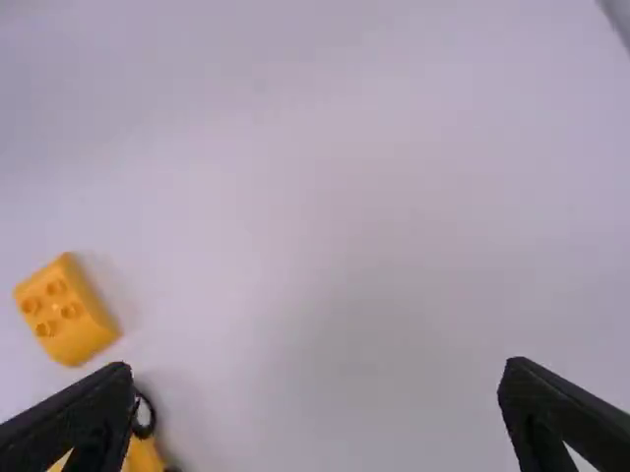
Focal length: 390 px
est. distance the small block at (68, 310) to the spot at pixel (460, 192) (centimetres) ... 24.3
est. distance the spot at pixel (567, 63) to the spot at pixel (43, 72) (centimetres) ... 35.7
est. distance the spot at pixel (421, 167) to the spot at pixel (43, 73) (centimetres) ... 26.3
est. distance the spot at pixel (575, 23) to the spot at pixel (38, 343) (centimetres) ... 40.9
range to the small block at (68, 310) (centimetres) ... 21.6
